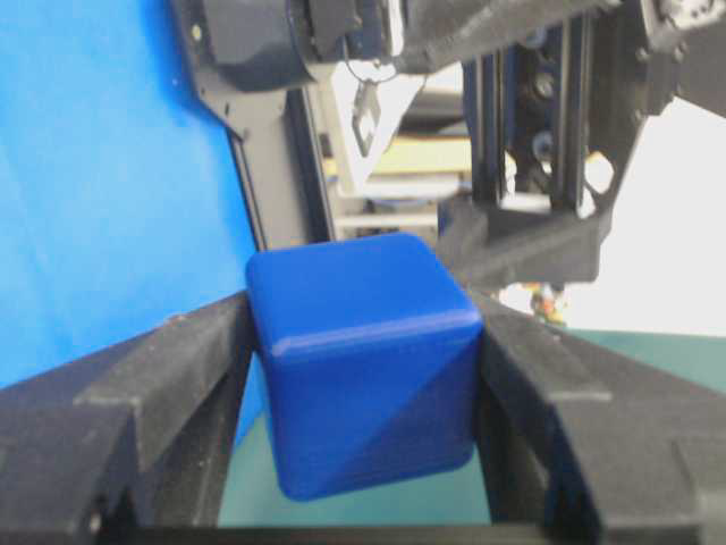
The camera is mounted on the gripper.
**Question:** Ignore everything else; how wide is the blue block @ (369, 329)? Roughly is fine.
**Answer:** 4 centimeters

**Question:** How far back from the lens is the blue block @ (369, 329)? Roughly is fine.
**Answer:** 13 centimeters

